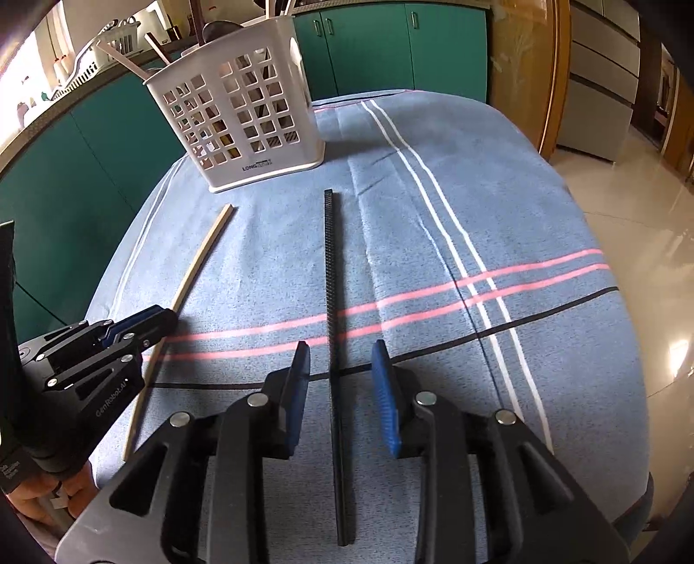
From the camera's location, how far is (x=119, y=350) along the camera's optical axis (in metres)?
0.104

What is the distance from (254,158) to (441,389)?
25.5 centimetres

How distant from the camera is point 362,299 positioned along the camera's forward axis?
158 mm

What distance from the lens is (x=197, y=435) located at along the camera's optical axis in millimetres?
62

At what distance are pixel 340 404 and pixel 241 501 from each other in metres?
0.090

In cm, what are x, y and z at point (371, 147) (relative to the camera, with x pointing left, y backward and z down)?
(-3.0, -25.3, -14.0)

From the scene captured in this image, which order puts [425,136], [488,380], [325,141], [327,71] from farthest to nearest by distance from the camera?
[327,71]
[325,141]
[425,136]
[488,380]

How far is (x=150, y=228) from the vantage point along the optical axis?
0.260 m

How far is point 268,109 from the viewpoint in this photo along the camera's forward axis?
0.193 metres

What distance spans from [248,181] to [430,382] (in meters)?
0.253

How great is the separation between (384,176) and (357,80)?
1.349 m

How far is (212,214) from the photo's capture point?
0.796 ft

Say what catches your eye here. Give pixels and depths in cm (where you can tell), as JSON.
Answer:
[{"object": "tiled floor", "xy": [642, 182]}, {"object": "holder", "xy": [243, 117], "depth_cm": 19.8}, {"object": "black chopstick", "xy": [332, 278], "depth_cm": 17.1}, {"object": "wooden chopstick", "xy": [195, 266], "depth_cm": 19.9}]

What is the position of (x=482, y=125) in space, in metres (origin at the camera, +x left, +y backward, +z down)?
(-0.170, -0.253, -0.192)

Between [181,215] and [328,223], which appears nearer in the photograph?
[328,223]

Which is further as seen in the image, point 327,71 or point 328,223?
point 327,71

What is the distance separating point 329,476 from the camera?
10.4 centimetres

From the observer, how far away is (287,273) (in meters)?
0.180
